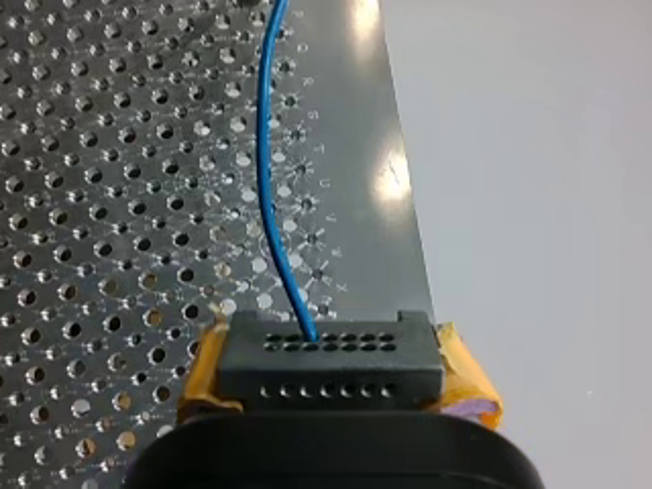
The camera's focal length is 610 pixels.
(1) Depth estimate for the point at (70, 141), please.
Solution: Approximately 32.9 cm.
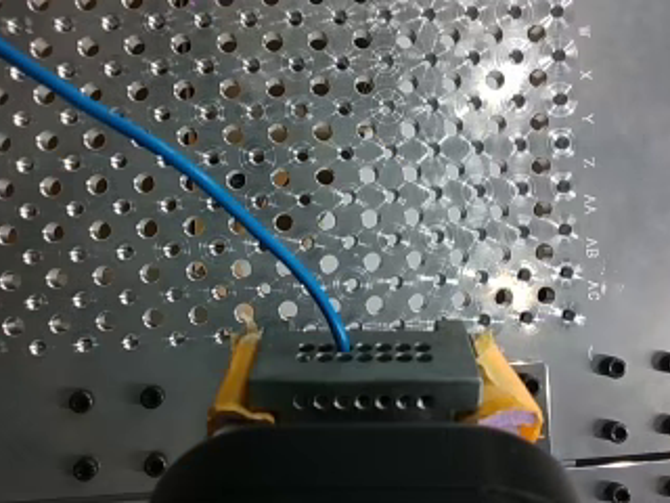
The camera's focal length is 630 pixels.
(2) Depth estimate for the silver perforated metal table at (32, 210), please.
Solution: Approximately 28.5 cm.
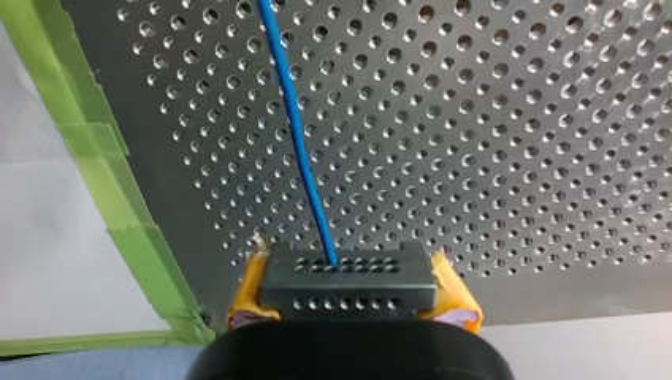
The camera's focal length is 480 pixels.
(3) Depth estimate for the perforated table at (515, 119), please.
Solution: Approximately 30.3 cm.
